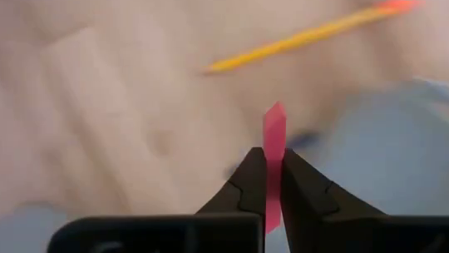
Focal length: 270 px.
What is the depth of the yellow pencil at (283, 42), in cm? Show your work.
Physical span ≈ 18.8 cm
Edges: (208, 68), (414, 0)
Apparent span = sqrt((414 - 208)^2 + (68 - 0)^2) = 217 px
Depth = focal length * physical span / apparent span = 270 * 18.8 / 217 = 23.4 cm
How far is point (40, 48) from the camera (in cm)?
22.3
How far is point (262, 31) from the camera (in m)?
0.229
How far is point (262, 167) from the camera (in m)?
0.085
